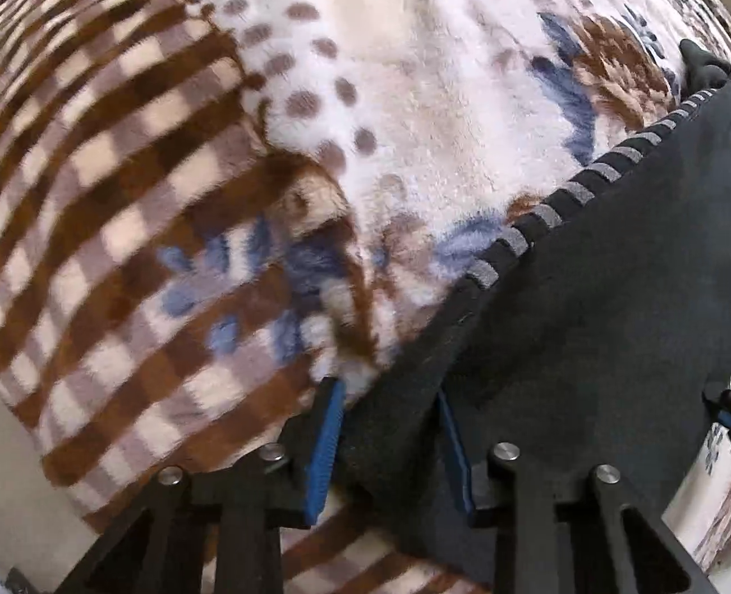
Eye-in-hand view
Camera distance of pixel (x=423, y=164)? 11.4 cm
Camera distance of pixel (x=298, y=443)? 8.1 cm
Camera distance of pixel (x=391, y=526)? 11.7 cm
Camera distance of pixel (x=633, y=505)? 4.8 cm
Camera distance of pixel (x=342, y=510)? 11.6 cm
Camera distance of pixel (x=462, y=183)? 11.6 cm
